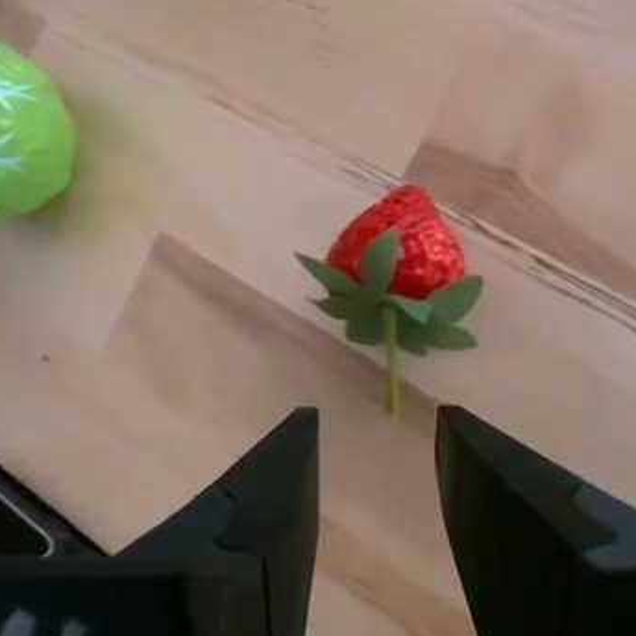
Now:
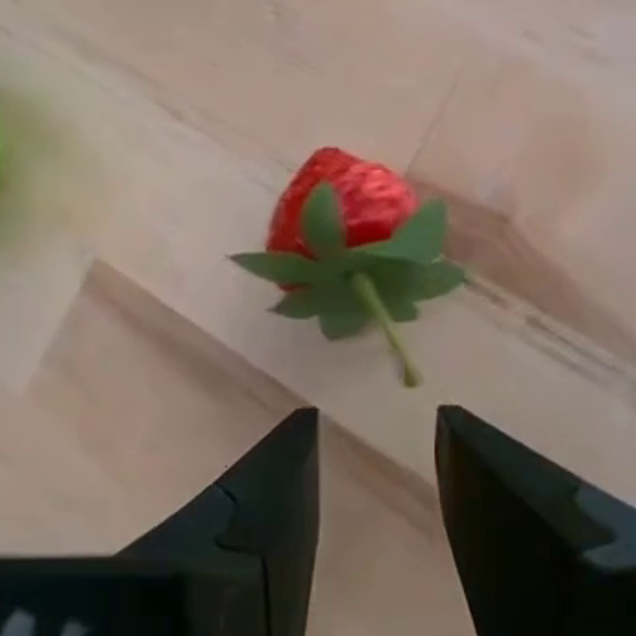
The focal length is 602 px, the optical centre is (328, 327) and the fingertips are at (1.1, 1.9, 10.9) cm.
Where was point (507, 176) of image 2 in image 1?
[514, 135]
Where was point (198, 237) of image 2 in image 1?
[249, 209]
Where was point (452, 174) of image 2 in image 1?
[465, 138]
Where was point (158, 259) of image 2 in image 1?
[213, 230]
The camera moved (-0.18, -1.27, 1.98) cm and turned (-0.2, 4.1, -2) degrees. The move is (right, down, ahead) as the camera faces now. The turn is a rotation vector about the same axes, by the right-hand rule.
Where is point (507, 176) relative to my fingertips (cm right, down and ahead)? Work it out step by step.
Match in image 1: (514, 135)
Lens distortion: small
Without the rotation = (514, 135) rotated by (0.2, -4.1, 2) degrees = (474, 142)
Shift in y = 142 − 176 = -34 px
Pixels from centre = 142 − 327 = -185 px
Depth = (focal length × move down − pixels from centre × move ahead) ÷ shift = (602 × (-1.27) − (-185) × 1.98) ÷ (-34) = (-764.54 − (-366.3)) ÷ (-34) = -398.24 ÷ (-34) = 11.7 cm
Right of the camera = (x − centre x) × depth ÷ focal length = (507 − 328) × 11.7 ÷ 602 = 3.5 cm
Down from the camera = (y − centre y) × depth ÷ focal length = (176 − 327) × 11.7 ÷ 602 = -2.9 cm
Offset = (right, down, depth) − fingertips = (3.5, -2.9, 11.7) − (1.1, 1.9, 10.9) = (2.4, -4.8, 0.8) cm
Would closing now pinch that exact spot? no
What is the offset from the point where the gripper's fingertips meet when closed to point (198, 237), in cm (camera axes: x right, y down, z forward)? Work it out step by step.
Match in image 1: (249, 209)
Lens distortion: small
Without the rotation = (249, 209) rotated by (0.2, -4.1, 2) degrees = (209, 202)
Shift in y = 202 − 237 = -35 px
Pixels from centre = 202 − 327 = -125 px
Depth = (focal length × move down − pixels from centre × move ahead) ÷ shift = (602 × (-1.27) − (-125) × 1.98) ÷ (-35) = (-764.54 − (-247.5)) ÷ (-35) = -517.04 ÷ (-35) = 14.8 cm
Right of the camera = (x − centre x) × depth ÷ focal length = (198 − 328) × 14.8 ÷ 602 = -3.2 cm
Down from the camera = (y − centre y) × depth ÷ focal length = (237 − 327) × 14.8 ÷ 602 = -2.2 cm
Offset = (right, down, depth) − fingertips = (-3.2, -2.2, 14.8) − (1.1, 1.9, 10.9) = (-4.3, -4.1, 3.9) cm
Would closing now pinch that exact spot? no
